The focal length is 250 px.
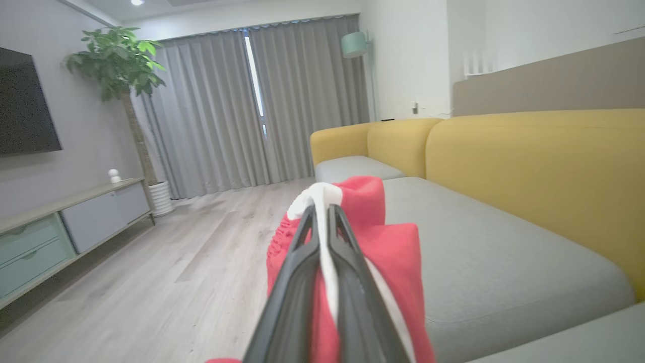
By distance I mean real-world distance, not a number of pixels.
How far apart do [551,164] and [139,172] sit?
11.274ft

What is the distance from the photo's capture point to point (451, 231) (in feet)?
2.505

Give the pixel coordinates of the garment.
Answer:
(388, 247)

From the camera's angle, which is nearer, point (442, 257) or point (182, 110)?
point (442, 257)

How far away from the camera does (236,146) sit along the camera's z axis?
3319mm

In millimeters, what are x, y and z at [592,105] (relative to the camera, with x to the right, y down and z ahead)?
(986, -320, 845)

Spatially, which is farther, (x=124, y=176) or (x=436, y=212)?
(x=124, y=176)

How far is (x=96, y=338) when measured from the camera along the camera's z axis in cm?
101.9

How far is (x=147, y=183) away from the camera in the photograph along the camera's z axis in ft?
7.744

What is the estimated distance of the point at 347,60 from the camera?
127.07 inches

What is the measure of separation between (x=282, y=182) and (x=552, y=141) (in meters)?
2.949

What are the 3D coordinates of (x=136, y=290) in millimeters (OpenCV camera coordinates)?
(-1045, 551, 1353)

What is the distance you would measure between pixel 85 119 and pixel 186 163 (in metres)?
1.214

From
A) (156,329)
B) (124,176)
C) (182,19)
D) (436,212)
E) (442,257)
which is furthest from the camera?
(182,19)

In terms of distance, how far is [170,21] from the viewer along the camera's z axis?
111.42 inches

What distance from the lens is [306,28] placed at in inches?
121.38

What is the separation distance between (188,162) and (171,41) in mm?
1481

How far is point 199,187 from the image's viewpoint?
11.078 ft
